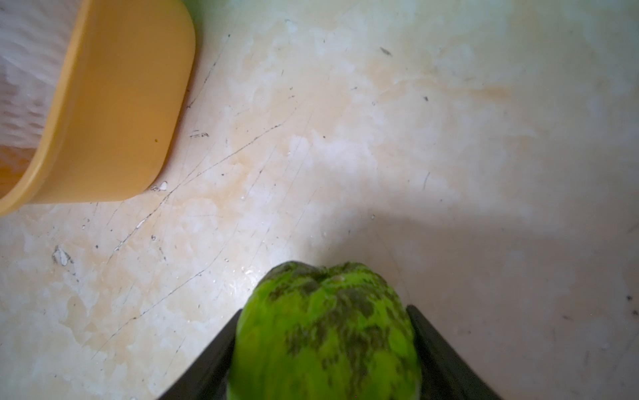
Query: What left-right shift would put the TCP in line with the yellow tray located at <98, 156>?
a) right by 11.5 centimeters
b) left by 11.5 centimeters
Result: b)
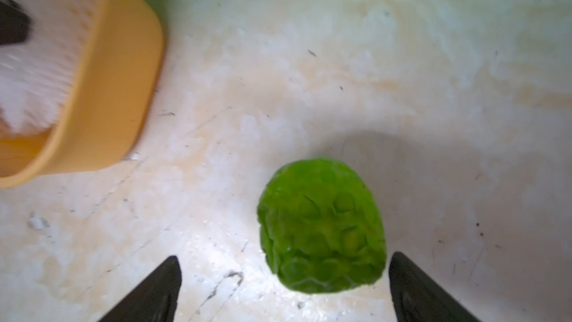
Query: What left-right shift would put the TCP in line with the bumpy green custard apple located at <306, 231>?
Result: right by 1.1 centimeters
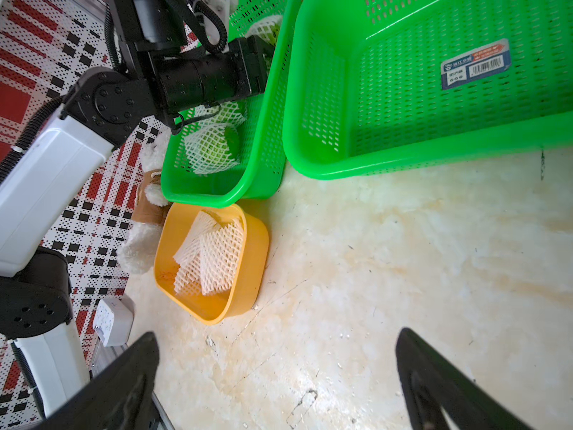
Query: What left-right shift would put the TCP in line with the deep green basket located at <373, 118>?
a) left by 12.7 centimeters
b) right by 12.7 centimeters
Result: b)
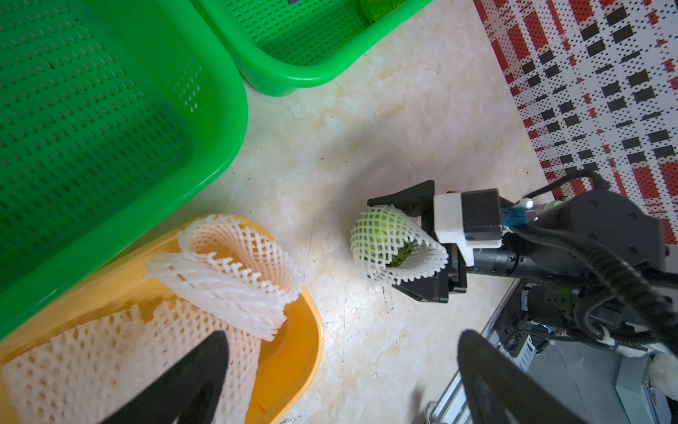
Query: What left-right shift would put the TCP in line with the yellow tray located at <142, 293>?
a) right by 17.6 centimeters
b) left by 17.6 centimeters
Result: b)
